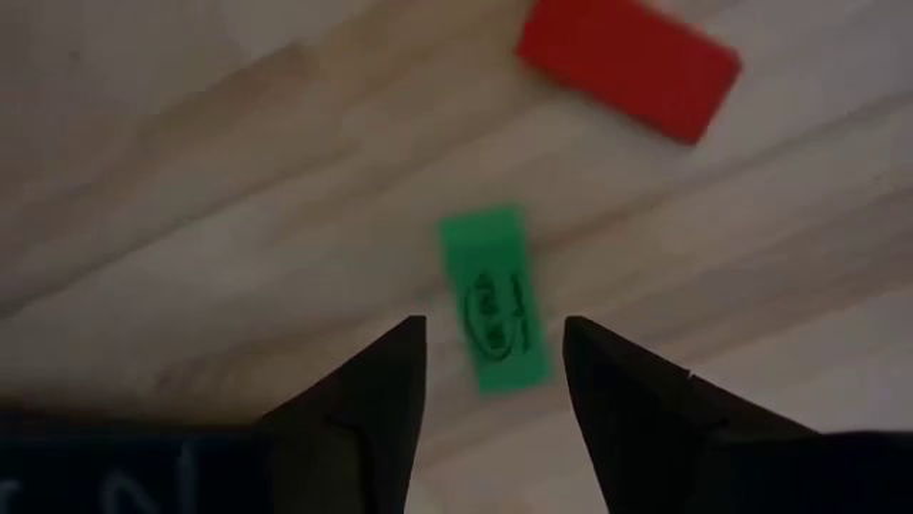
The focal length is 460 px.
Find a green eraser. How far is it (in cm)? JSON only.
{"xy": [495, 299], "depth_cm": 12.1}
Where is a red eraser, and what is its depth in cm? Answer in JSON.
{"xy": [628, 64], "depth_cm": 10.1}
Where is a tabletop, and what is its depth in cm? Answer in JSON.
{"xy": [216, 187], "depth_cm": 11.2}
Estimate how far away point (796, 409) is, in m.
0.142
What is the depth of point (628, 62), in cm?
10.1
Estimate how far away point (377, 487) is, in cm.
6.6
